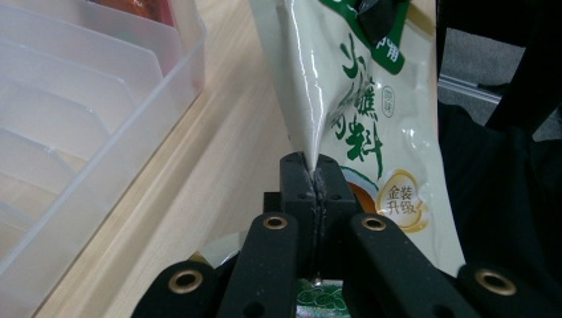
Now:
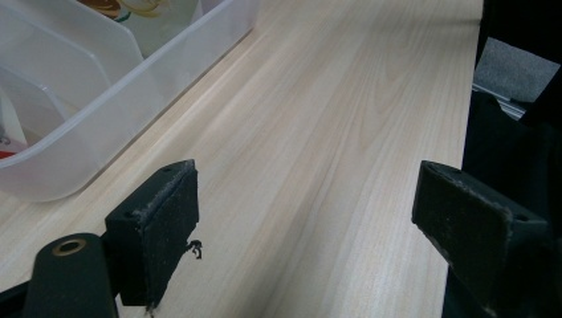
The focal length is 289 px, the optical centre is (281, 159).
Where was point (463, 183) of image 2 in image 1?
on the gripper
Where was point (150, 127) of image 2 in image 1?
[99, 231]
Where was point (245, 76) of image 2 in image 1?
[200, 147]
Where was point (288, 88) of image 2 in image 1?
[247, 153]
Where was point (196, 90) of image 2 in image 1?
[148, 175]
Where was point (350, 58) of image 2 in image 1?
hidden
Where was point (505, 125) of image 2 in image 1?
[476, 137]
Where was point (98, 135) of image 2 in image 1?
[27, 278]
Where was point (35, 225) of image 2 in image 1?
out of view
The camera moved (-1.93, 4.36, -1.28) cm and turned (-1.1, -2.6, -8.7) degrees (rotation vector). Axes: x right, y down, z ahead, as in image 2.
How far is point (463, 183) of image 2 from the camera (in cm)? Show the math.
Same point in image 1: it moves with the camera, so can't triangulate
Estimated depth ≈ 7.7 cm
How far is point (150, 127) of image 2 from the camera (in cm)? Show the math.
Same point in image 1: (99, 231)
Lens distortion: small
Without the rotation = (99, 231) rotated by (1.1, 2.6, 8.7) degrees = (109, 197)
Disparity in y = 197 - 127 = 70 px
Pixels from centre = 197 - 159 = 38 px
Depth = (focal length · move down - pixels from centre · move ahead) / disparity = (289 · 4.36 - 38 · (-1.28)) / 70 = (1260.04 - (-48.64)) / 70 = 1308.68 / 70 = 18.7 cm
